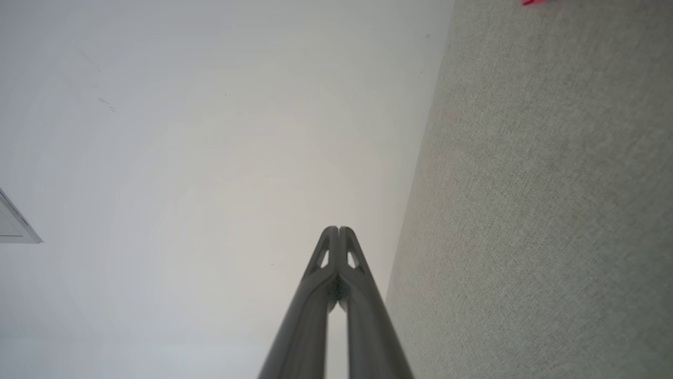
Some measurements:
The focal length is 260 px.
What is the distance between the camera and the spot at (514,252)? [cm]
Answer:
16.9 cm
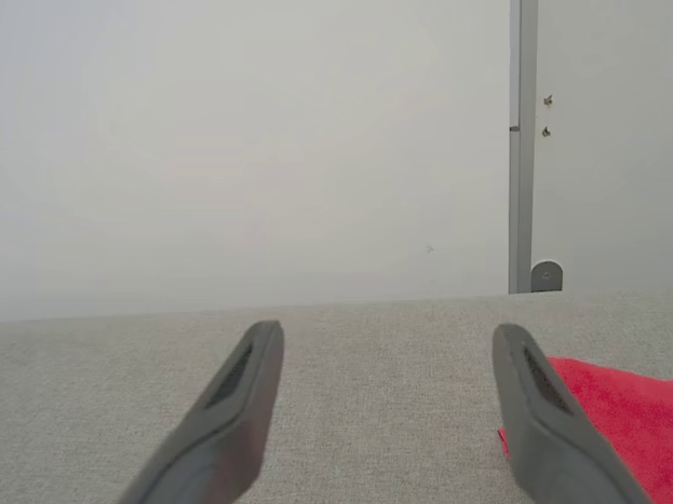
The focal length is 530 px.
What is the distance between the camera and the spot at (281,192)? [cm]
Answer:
68.5 cm
